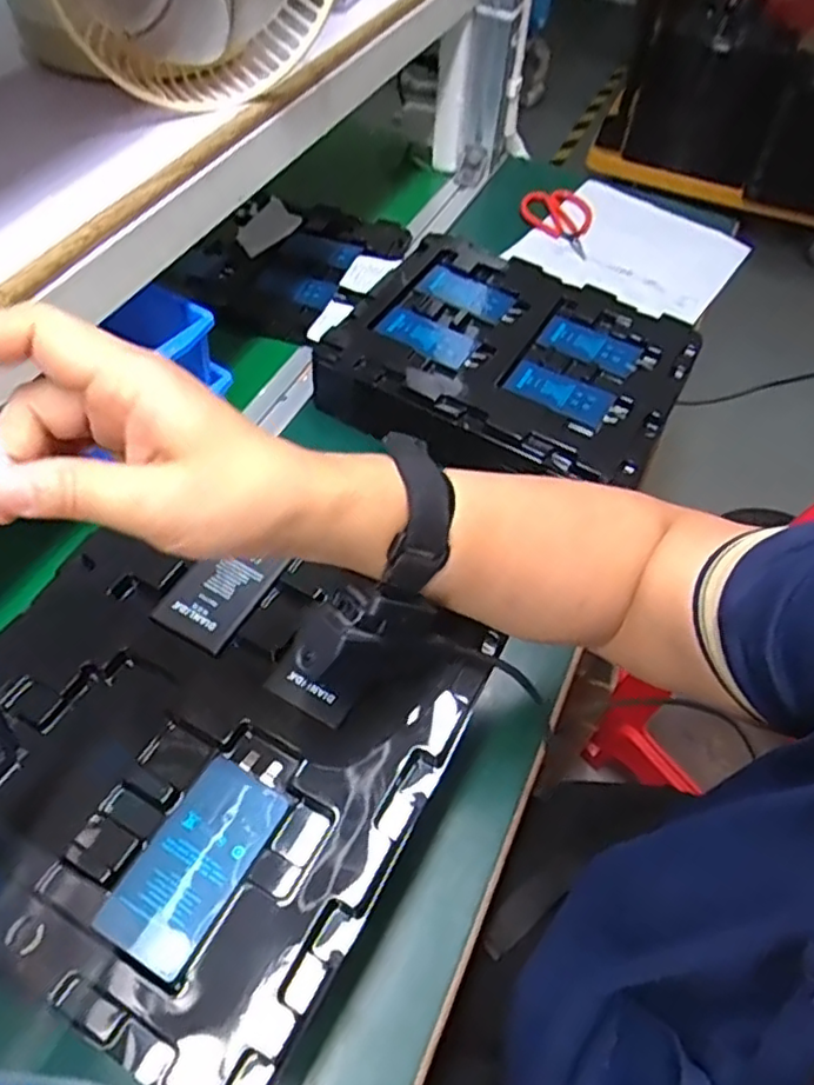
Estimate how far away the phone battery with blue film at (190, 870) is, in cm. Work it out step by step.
Edges: (251, 775), (130, 957)
Actual size ≈ 9.5 cm
Size in the image = √((251 − 130)² + (957 − 775)²) = 219 px
Focal length ≈ 730 px
Distance from the camera = focal length × actual size / size in the image = 730 × 9.5 / 219 = 31.7 cm
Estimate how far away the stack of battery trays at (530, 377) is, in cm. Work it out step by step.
Edges: (332, 328), (654, 450)
Actual size ≈ 31.0 cm
Size in the image = √((654 − 332)² + (450 − 328)²) = 344 px
Distance from the camera = focal length × actual size / size in the image = 730 × 31.0 / 344 = 65.8 cm
